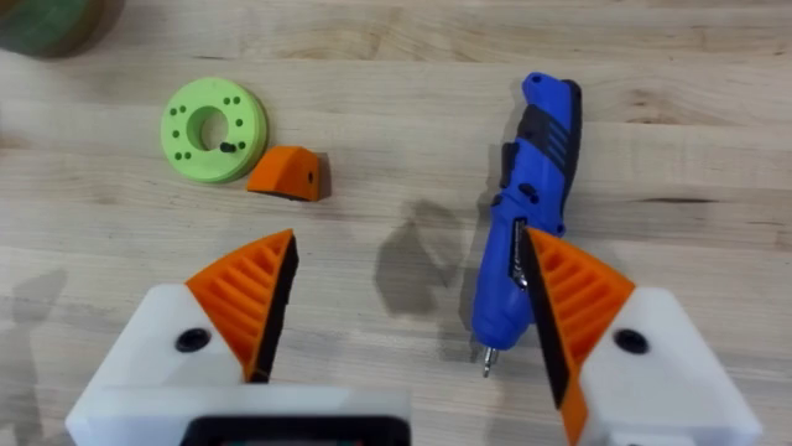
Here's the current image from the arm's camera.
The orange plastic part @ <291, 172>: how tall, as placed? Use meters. Around 0.087 metres
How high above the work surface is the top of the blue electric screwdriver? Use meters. Around 0.044 metres
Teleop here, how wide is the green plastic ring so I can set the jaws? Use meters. Around 0.091 metres
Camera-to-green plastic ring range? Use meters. Around 0.382 metres
